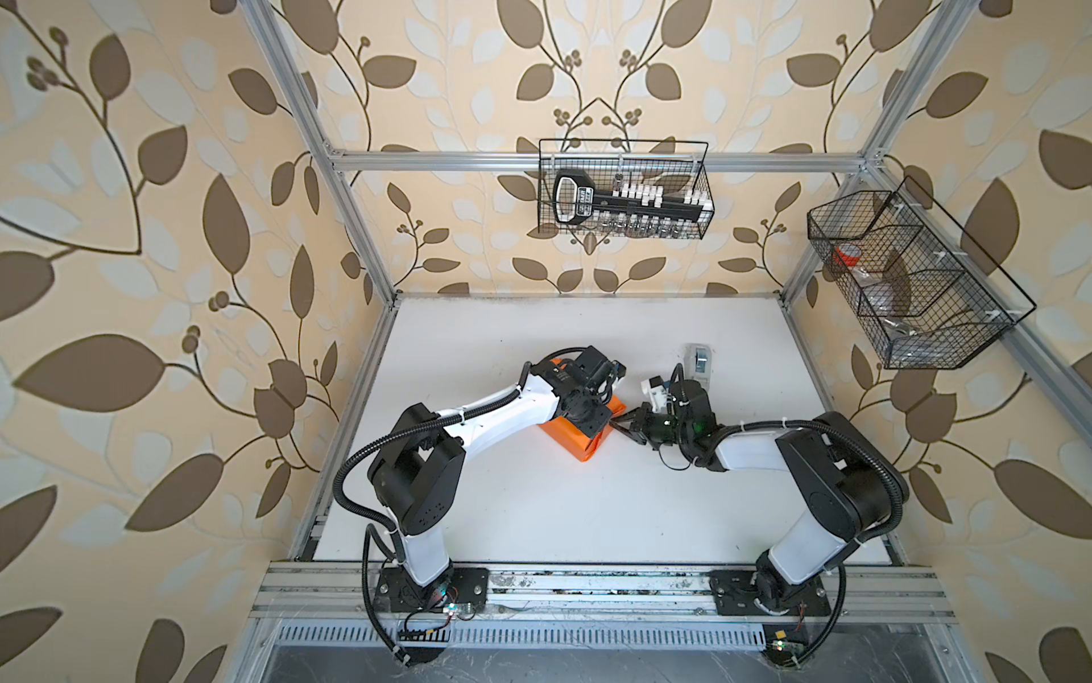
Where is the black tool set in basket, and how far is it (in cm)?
(575, 200), 86.1 cm
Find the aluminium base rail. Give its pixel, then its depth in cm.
(301, 605), 74.2 cm
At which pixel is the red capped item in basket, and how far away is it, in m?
(847, 251), 0.886 m
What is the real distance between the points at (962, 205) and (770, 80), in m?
0.407
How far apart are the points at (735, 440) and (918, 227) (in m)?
0.541
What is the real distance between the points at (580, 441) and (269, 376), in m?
0.608
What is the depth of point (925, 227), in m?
0.754
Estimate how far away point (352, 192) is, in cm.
101.2
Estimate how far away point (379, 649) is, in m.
0.707
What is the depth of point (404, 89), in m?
0.835
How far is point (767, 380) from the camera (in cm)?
104.5
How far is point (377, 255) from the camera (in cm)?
115.7
